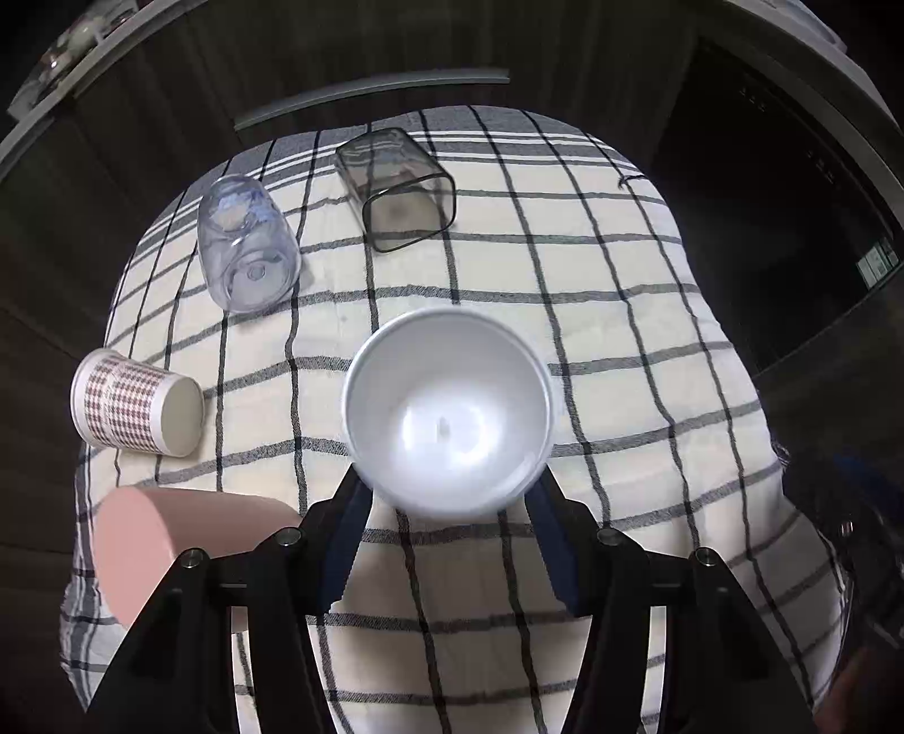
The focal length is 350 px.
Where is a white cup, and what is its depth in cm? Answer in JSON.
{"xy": [447, 413], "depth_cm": 9.8}
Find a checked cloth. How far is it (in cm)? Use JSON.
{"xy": [622, 396], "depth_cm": 19.4}
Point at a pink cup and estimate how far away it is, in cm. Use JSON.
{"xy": [170, 548], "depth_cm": 7.1}
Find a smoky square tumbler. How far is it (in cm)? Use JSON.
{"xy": [396, 189], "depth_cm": 19.1}
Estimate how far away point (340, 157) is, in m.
0.208
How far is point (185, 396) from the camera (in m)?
0.170
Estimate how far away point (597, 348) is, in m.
0.205
